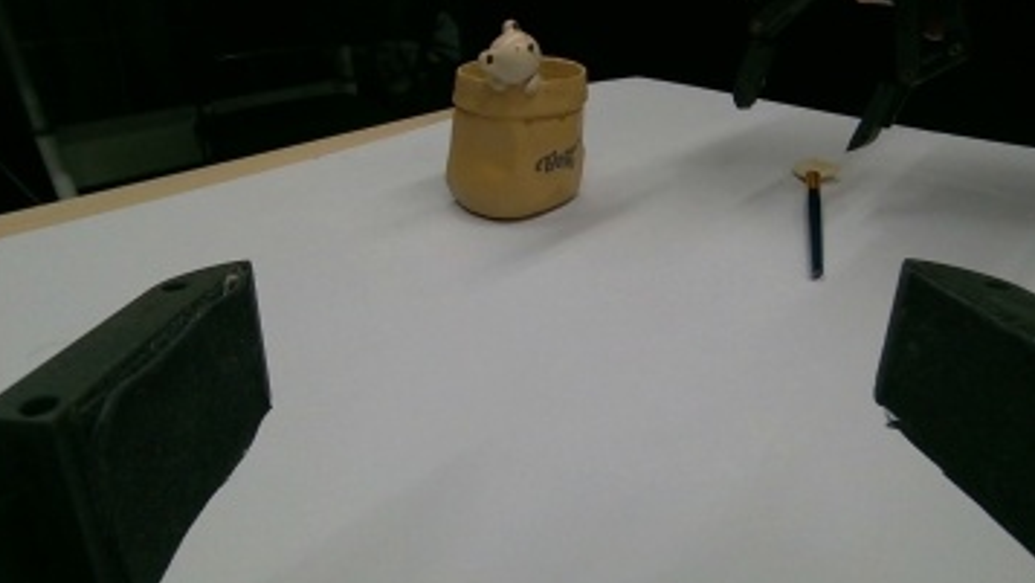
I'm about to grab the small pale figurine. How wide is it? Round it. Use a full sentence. To grasp the small pale figurine, the gripper must open about 0.03 m.
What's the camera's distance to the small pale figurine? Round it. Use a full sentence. Looking through the camera, the small pale figurine is about 0.31 m away.
